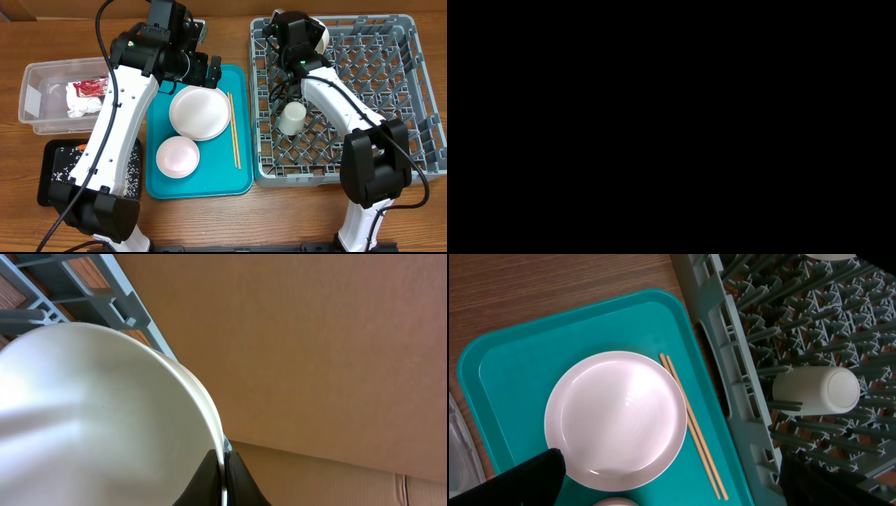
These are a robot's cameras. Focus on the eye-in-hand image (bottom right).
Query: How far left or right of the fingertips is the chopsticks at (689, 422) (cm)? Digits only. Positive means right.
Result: 2.5
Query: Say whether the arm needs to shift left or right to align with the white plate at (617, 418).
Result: left
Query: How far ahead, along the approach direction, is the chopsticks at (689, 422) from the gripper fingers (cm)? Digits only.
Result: 20.9
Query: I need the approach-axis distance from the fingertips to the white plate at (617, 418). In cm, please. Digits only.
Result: 19.2
